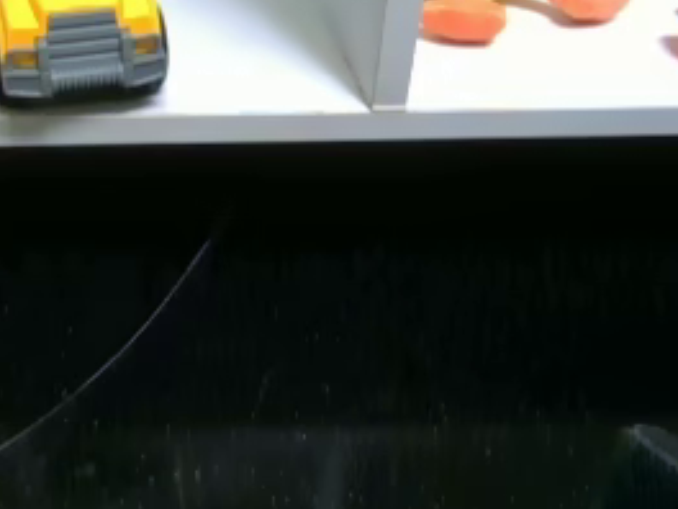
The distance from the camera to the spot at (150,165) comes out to 43 centimetres.
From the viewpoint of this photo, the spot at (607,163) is 47 centimetres away.
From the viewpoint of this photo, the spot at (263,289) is 36 centimetres away.
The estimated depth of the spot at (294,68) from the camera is 33 centimetres.
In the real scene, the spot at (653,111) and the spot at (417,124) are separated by 9 centimetres, point to point.
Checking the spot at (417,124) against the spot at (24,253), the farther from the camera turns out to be the spot at (24,253).
